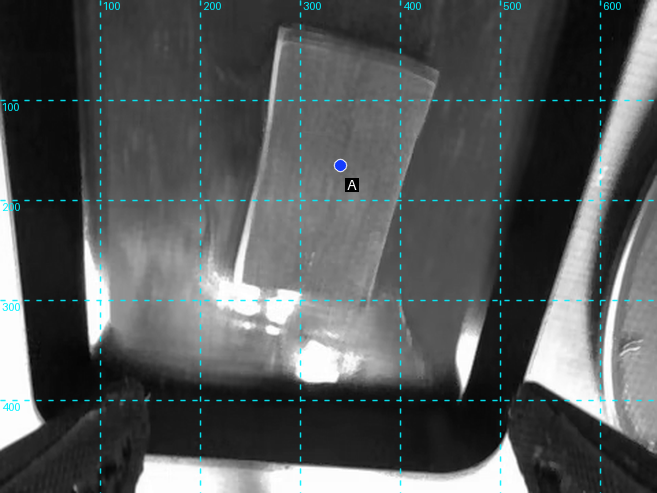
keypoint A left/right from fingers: right by 0.4 centimetres
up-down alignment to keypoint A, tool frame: up by 3.0 centimetres
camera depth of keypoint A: 15.2 centimetres
